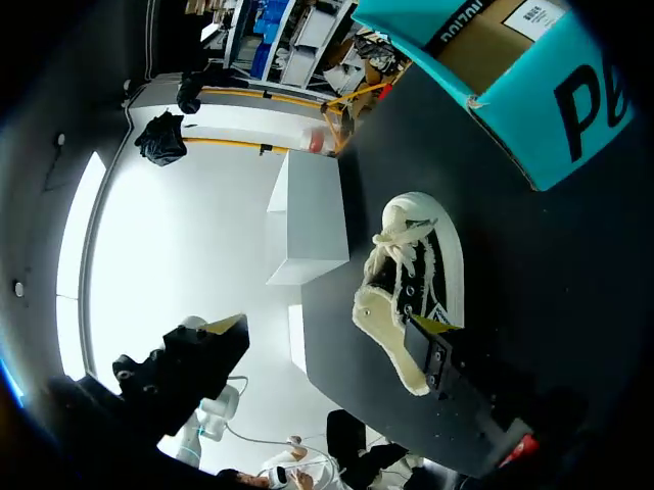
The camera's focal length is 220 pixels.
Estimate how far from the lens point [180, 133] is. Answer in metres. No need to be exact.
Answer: The z-distance from the camera to point [180, 133] is 1.01 metres.
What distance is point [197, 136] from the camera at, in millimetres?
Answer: The distance between the lens and point [197, 136] is 1721 millimetres.
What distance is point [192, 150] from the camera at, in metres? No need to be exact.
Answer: In this image, the depth of point [192, 150] is roughly 1.61 metres.
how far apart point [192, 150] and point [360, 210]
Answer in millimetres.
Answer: The Euclidean distance from point [192, 150] to point [360, 210] measures 1969 millimetres.
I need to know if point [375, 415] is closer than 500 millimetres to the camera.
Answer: Yep
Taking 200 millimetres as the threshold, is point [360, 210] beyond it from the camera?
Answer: Yep
